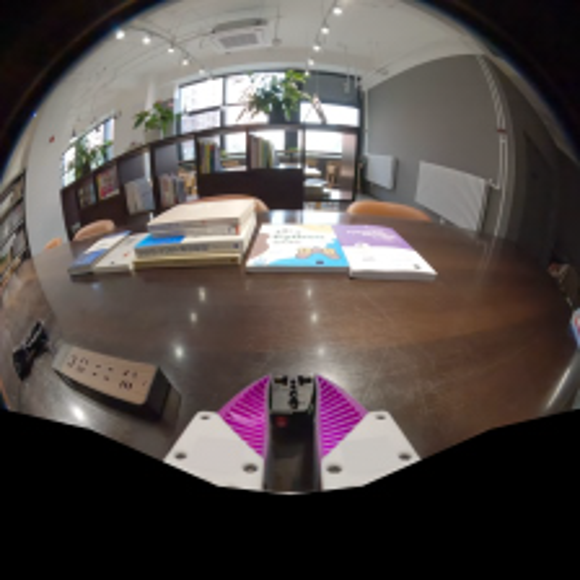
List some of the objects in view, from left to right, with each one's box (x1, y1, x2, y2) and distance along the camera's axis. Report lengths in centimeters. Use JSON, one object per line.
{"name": "dark wooden bookshelf", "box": [60, 122, 360, 241], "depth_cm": 147.7}
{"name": "thick book", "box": [93, 233, 148, 274], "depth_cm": 47.0}
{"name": "thick book", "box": [132, 254, 243, 269], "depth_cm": 43.7}
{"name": "thick book", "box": [135, 215, 256, 259], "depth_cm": 42.9}
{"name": "thick book", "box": [148, 199, 256, 236], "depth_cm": 44.6}
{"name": "thick book", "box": [246, 223, 350, 272], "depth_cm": 49.0}
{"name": "thick book", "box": [334, 225, 438, 280], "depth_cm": 47.3}
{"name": "orange chair", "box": [347, 202, 432, 223], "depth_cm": 85.0}
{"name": "white radiator", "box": [365, 153, 396, 189], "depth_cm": 433.1}
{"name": "white radiator", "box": [417, 163, 487, 230], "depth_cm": 205.3}

